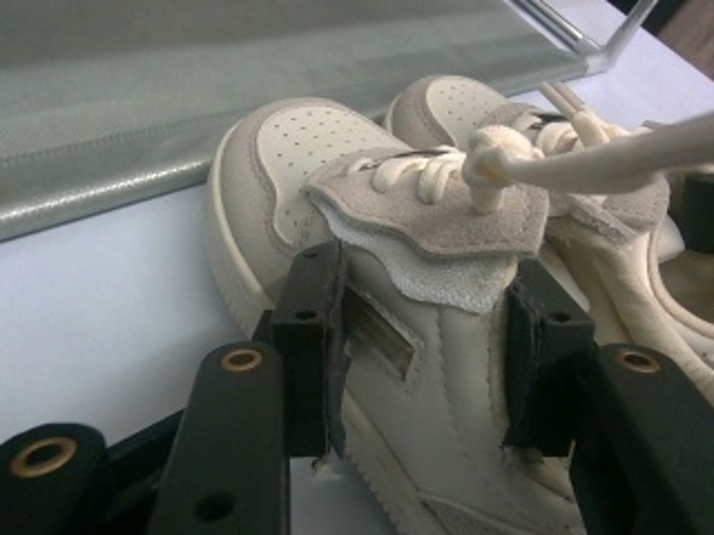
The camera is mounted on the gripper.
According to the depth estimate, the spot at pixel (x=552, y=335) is 3 in from the camera.
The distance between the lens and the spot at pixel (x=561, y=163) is 3 in.
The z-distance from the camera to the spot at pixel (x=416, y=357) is 4 in.
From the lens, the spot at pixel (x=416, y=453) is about 4 in away.
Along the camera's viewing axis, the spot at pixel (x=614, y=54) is 12 in out.
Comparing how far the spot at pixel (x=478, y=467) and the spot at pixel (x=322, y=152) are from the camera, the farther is the spot at pixel (x=322, y=152).
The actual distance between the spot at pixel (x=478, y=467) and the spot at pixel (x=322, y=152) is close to 3 in.
